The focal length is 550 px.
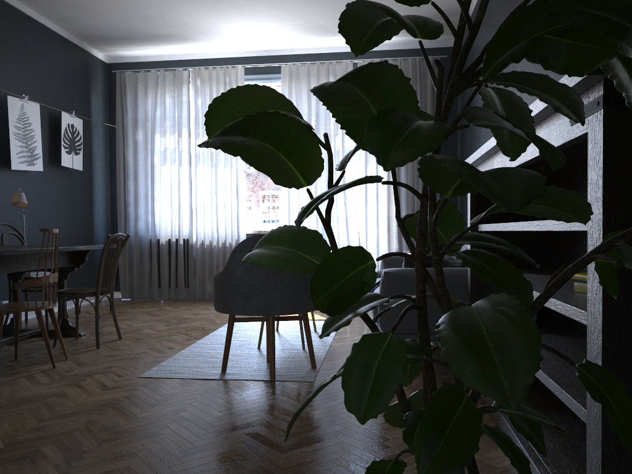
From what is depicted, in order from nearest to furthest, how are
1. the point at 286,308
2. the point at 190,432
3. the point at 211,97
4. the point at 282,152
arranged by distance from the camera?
1. the point at 282,152
2. the point at 190,432
3. the point at 286,308
4. the point at 211,97

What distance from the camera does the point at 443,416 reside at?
75cm

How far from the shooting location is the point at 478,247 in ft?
9.67

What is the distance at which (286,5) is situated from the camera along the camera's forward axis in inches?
208

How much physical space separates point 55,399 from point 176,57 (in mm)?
5086

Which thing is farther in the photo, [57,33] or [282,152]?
[57,33]

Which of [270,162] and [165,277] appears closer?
[270,162]

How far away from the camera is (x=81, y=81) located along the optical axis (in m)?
6.26

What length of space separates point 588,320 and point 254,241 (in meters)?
1.96

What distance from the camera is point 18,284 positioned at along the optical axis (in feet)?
10.5

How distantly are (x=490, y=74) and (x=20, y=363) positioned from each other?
3523mm

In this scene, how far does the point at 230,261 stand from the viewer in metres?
3.03

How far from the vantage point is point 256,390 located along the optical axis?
111 inches

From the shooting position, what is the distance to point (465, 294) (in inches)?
120

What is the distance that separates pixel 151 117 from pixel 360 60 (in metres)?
2.59

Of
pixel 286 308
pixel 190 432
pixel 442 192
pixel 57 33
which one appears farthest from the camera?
pixel 57 33

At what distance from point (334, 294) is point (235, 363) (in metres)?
2.67

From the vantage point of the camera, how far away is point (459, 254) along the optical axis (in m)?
0.85

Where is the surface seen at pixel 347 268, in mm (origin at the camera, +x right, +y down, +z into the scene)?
(49, 36, 866)

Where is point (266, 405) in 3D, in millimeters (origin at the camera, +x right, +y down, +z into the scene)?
(-231, 752, 2580)

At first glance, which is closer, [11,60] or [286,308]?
[286,308]

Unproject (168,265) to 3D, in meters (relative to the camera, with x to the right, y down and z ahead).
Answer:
(-1.80, 0.24, 6.67)

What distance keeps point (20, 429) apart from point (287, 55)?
5.34 metres
